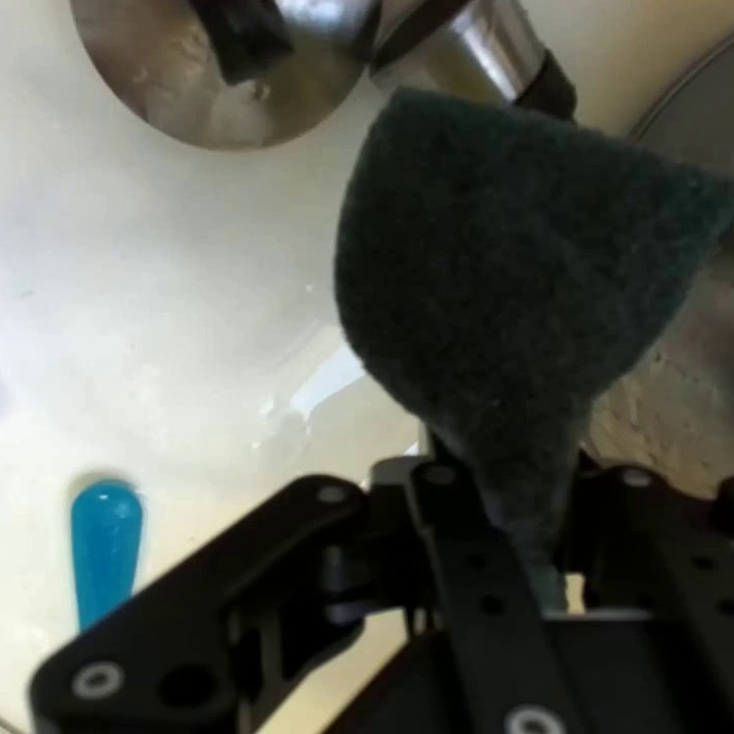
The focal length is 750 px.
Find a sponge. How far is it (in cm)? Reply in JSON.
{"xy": [530, 232], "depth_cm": 12.9}
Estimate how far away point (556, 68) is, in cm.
18.6
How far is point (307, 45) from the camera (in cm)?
18.6
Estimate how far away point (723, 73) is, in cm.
19.6
